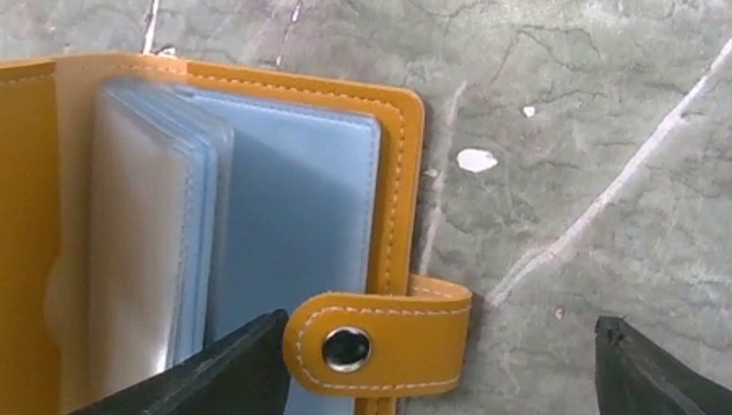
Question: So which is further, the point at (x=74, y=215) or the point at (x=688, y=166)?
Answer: point at (x=74, y=215)

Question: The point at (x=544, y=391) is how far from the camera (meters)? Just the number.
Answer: 0.154

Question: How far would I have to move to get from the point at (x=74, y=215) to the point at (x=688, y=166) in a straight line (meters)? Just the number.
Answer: 0.129

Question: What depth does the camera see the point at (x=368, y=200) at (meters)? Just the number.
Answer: 0.157

